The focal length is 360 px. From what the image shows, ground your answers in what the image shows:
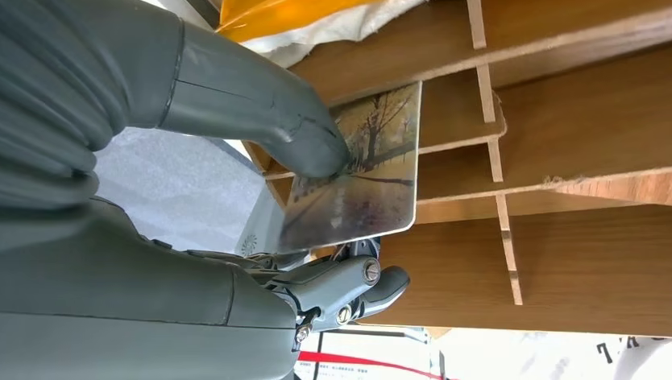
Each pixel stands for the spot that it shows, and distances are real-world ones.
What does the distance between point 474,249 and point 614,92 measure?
106 millimetres

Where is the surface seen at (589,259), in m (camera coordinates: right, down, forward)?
(0.128, 0.035, 0.180)

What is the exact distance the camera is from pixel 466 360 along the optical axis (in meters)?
0.612

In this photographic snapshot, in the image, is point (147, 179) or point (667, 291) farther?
point (147, 179)

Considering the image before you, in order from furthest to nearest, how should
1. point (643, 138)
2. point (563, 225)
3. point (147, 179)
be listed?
point (147, 179)
point (563, 225)
point (643, 138)

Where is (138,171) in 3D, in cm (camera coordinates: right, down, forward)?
(-104.0, -9.9, 188.2)

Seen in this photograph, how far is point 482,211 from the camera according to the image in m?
0.211

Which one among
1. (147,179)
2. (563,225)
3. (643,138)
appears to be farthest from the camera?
(147,179)

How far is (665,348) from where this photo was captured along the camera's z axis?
1.982 feet

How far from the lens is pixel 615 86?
0.140 metres

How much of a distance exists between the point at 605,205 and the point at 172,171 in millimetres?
1944

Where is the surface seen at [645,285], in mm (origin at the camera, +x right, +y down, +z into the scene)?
(141, 44, 163)

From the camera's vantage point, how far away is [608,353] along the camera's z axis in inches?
24.10

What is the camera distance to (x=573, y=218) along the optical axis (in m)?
0.194

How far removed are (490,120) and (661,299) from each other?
0.384 feet

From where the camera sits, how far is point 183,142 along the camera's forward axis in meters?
1.619

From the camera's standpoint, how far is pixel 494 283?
19.8 centimetres

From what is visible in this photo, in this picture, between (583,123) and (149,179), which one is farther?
(149,179)

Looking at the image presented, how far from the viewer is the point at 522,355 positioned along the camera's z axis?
617 mm

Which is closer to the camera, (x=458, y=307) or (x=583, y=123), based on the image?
(x=583, y=123)

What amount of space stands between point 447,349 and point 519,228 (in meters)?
0.483

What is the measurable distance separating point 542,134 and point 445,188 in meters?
0.044

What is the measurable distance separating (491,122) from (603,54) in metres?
0.057
